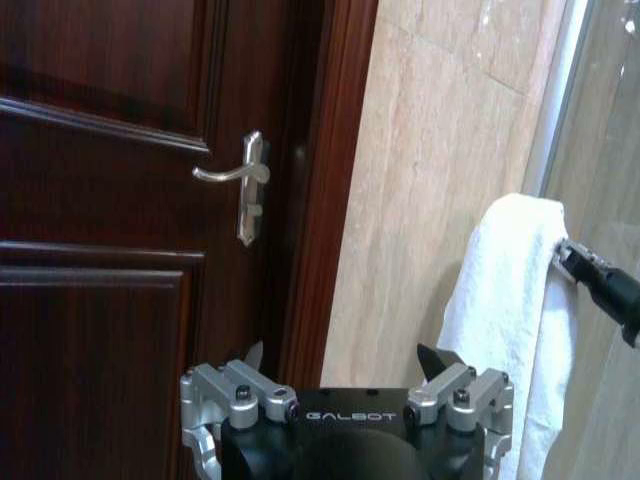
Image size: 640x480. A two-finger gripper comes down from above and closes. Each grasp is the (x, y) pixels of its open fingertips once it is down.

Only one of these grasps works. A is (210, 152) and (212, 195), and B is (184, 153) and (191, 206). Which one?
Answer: A

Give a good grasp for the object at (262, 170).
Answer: [[233, 158], [233, 188]]

